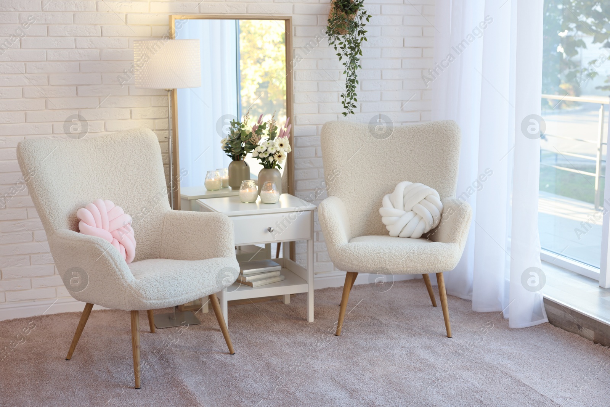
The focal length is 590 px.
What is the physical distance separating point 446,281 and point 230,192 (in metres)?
1.32

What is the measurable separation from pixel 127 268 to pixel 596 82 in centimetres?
252

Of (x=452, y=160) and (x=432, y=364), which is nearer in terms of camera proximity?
(x=432, y=364)

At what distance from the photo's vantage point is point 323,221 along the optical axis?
8.64 feet

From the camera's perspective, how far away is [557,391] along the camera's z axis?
2.11 metres

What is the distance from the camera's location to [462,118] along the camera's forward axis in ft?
10.3

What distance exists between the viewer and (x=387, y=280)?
3.42m

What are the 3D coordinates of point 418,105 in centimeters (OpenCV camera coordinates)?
(66, -57, 343)

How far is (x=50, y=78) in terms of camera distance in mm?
2787

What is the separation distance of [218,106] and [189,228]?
2.49ft

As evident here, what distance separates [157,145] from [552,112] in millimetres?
2214

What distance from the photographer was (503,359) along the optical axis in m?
2.38

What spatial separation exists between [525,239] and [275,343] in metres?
1.23

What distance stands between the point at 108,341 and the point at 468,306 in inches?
69.5

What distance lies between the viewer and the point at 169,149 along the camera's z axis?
9.46 feet

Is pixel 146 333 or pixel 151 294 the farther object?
pixel 146 333

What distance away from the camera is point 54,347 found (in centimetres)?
254

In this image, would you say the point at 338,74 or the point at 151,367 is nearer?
the point at 151,367

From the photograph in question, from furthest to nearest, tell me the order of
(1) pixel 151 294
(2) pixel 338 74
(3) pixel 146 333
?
(2) pixel 338 74, (3) pixel 146 333, (1) pixel 151 294

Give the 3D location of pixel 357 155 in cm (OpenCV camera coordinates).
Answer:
(26, -24, 293)

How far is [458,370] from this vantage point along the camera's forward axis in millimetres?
2291

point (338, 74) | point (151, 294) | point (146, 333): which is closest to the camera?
point (151, 294)

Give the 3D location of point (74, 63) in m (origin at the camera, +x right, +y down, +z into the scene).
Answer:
(-1.10, -0.67, 2.81)
